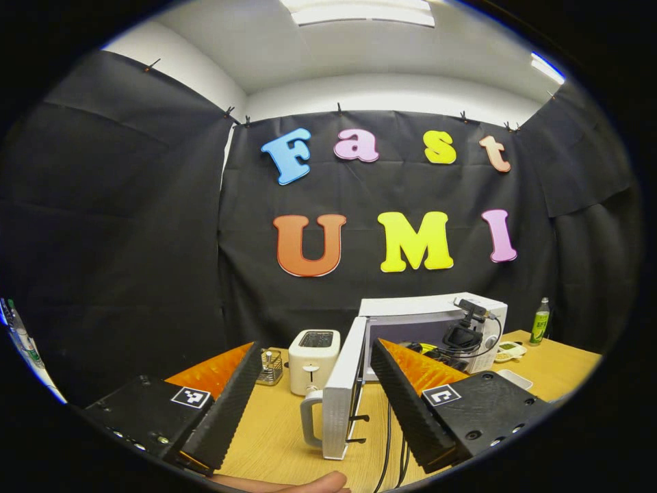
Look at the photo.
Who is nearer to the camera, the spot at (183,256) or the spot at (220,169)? The spot at (183,256).
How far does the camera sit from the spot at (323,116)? 99.5 centimetres.
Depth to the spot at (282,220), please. 90.6 centimetres.
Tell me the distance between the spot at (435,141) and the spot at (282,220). 90.6 centimetres.
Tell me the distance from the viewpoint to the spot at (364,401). 37.6 centimetres.
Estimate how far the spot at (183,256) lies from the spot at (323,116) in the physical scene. 104.0 centimetres.
